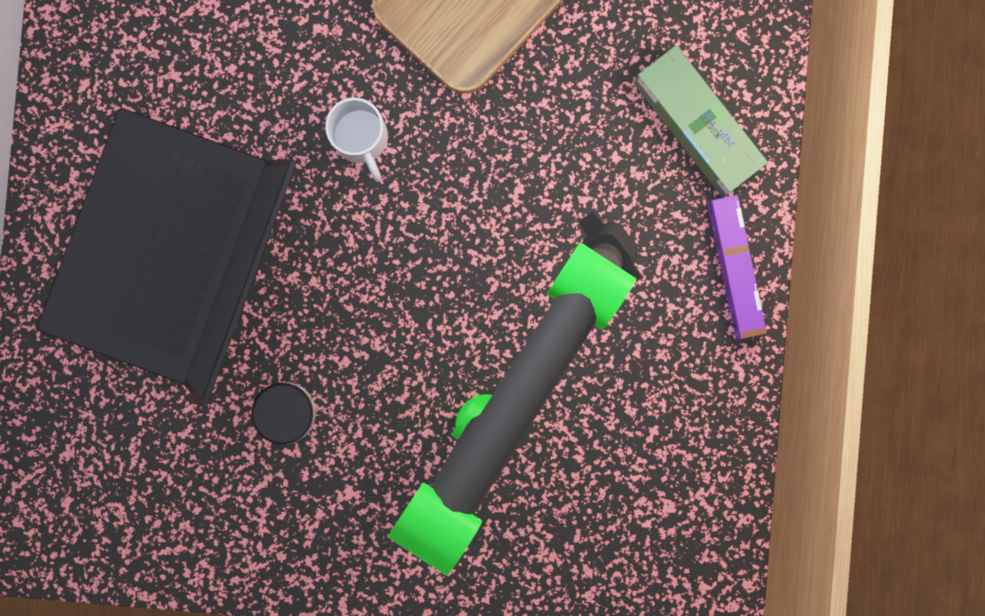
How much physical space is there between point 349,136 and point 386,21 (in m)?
0.168

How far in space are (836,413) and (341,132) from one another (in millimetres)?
775

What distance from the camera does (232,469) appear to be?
2.141m

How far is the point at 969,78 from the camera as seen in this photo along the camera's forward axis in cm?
290.3

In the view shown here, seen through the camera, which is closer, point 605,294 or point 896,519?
point 605,294

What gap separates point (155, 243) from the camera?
213.7 centimetres

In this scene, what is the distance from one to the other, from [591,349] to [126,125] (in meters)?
0.716

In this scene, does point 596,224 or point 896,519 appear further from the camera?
point 896,519

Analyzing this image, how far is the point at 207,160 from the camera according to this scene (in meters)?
2.141

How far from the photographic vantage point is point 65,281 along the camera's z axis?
2.137 meters

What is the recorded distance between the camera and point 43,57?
2157mm

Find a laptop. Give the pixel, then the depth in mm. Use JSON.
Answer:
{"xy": [165, 250], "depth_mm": 2138}

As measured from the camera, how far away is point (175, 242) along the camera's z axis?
2.137 metres

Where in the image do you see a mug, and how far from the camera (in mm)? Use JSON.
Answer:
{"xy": [358, 132], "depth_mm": 2150}

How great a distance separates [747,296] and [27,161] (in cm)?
101.4

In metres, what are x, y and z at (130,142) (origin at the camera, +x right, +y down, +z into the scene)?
(-0.502, -0.229, 2.142)

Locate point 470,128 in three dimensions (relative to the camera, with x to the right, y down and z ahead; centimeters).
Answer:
(-3.1, -25.0, 215.4)

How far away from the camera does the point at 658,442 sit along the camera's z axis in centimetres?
214.1

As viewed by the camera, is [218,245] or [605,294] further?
[218,245]
